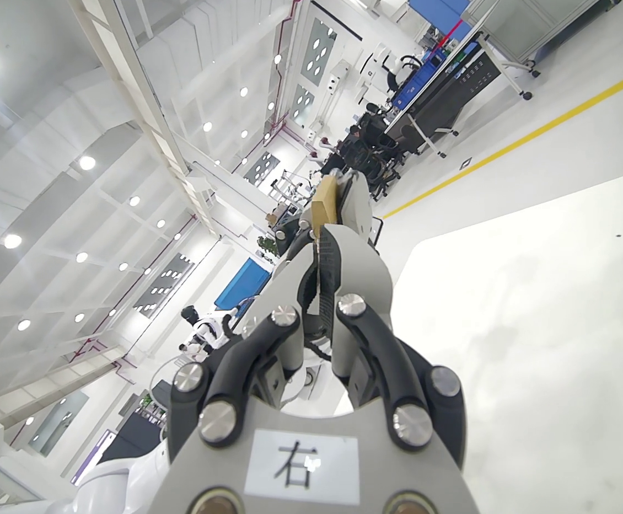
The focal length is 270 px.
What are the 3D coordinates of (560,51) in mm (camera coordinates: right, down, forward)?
(2323, -1899, 2183)

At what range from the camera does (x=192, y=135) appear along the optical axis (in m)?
5.861

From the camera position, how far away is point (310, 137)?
7.535 m

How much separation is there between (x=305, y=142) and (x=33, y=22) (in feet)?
19.812

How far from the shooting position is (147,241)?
21.709 ft

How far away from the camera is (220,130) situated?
21.183ft

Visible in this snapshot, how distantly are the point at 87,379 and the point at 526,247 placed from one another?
28.524 feet

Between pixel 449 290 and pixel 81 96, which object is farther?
pixel 81 96

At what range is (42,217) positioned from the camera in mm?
3864

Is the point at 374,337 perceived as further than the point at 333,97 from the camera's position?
No

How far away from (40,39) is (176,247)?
17.647 ft

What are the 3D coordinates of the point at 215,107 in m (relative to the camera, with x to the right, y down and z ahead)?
(-2.262, -3.562, 5.970)

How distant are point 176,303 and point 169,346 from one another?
1.163 metres

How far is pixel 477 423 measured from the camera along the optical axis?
12.16 inches

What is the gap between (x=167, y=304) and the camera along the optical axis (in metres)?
7.177

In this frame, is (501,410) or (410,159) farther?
(410,159)

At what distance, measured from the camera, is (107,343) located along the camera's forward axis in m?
6.918
